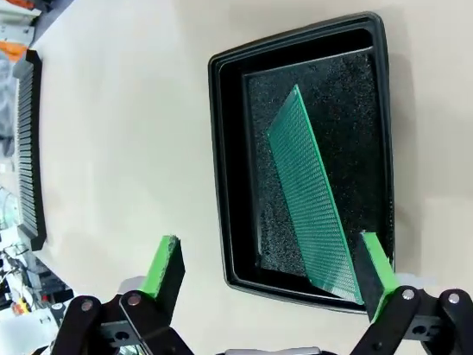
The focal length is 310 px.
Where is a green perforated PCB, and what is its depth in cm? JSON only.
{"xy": [302, 174], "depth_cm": 19.6}
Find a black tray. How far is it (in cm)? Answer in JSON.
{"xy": [244, 106], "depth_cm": 24.8}
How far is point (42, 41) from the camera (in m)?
0.61
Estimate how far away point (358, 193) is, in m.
0.20
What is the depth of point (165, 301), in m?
0.10
